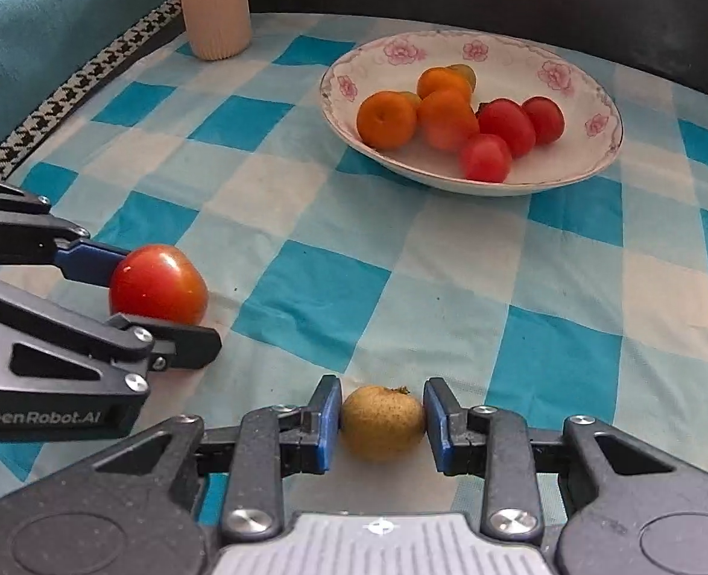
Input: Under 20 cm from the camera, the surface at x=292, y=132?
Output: No.
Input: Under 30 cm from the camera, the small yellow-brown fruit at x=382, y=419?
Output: Yes.
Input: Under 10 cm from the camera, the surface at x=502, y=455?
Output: Yes.
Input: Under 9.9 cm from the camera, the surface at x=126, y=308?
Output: No.
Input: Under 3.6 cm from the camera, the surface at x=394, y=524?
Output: No.
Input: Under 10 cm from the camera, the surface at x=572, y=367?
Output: No.
